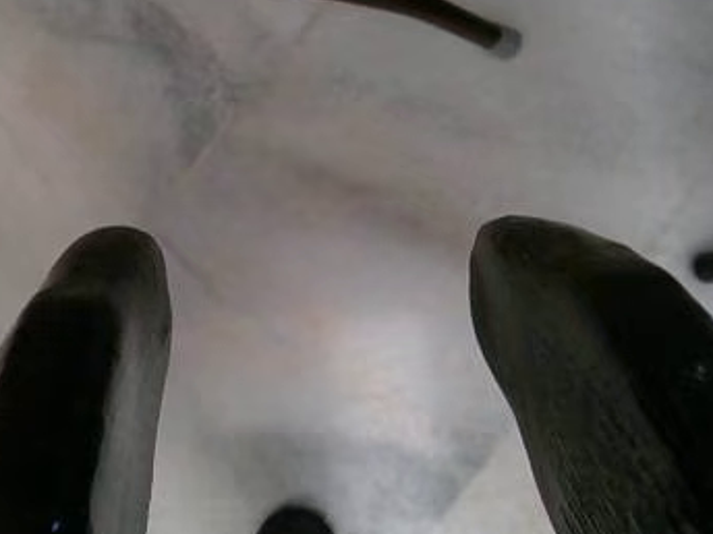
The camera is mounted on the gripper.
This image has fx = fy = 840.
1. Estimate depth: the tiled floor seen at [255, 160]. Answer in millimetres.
Approximately 657 millimetres
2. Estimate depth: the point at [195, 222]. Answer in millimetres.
Approximately 650 millimetres
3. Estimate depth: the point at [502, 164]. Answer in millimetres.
Approximately 672 millimetres
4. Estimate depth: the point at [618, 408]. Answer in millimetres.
Approximately 71 millimetres
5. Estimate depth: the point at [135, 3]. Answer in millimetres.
Approximately 660 millimetres
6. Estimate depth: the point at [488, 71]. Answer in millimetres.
Approximately 677 millimetres
